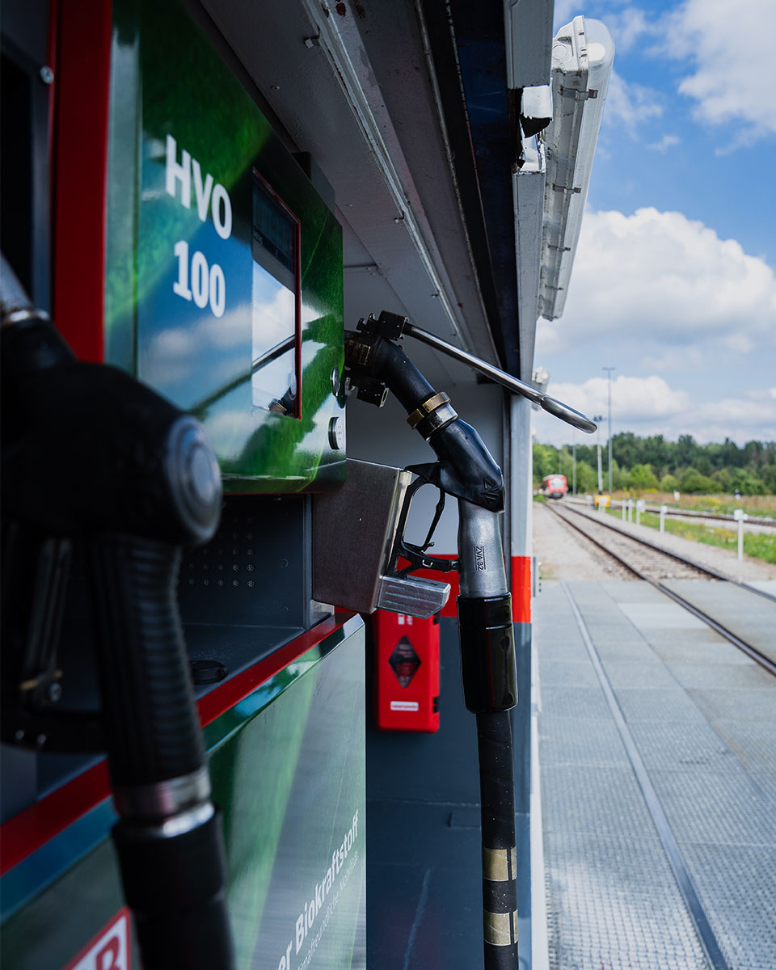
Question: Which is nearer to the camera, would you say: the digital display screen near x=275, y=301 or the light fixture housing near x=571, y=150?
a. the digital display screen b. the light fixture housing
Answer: a

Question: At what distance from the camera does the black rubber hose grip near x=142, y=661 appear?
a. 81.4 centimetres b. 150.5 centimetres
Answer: a

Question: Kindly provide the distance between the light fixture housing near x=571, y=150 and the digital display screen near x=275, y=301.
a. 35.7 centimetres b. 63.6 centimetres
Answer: b

